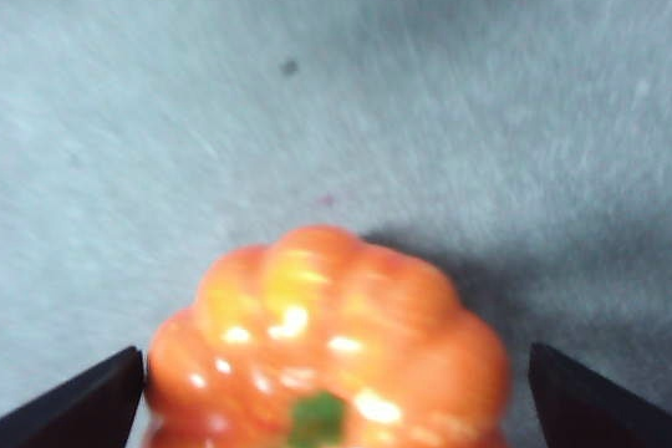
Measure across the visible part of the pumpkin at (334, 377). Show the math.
Physical size ≈ 7.3 cm
Endpoints: (149, 377), (508, 377)
Size in pixels = 508 − 149 = 359 px
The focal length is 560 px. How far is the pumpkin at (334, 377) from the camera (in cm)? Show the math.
Depth = focal length × physical size ÷ size in pixels = 560 × 7.3 ÷ 359 = 11.4 cm
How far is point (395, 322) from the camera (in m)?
0.104
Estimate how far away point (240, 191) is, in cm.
17.0
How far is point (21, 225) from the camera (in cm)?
17.2
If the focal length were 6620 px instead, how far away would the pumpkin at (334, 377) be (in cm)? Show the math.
Depth = focal length × physical size ÷ size in pixels = 6620 × 7.3 ÷ 359 = 134.6 cm
